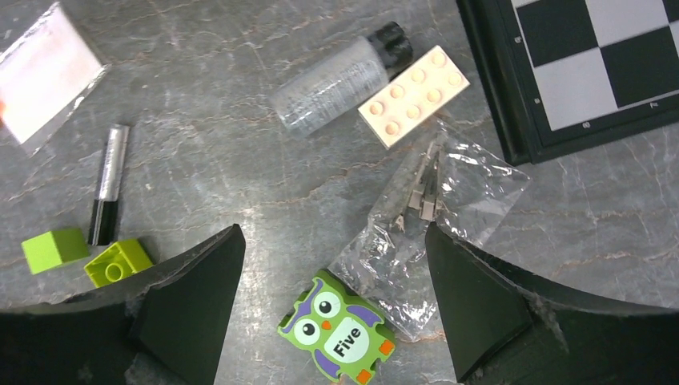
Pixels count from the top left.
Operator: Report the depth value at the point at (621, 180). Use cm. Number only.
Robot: 22.1
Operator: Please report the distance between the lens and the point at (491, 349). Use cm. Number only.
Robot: 8.6
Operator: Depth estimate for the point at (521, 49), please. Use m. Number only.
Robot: 0.191
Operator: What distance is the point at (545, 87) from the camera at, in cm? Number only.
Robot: 19.0
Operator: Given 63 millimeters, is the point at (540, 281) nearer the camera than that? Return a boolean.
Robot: false
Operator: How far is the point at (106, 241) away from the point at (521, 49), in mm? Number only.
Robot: 303
